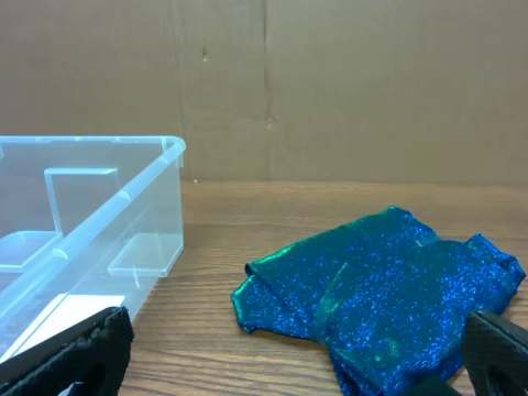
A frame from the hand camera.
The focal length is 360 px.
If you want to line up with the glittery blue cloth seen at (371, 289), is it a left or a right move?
Right, no doubt.
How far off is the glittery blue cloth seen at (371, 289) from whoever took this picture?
13.3 in, roughly.
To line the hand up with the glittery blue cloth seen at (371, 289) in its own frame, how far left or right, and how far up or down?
Move the gripper 2.8 in to the right and 5.9 in down.
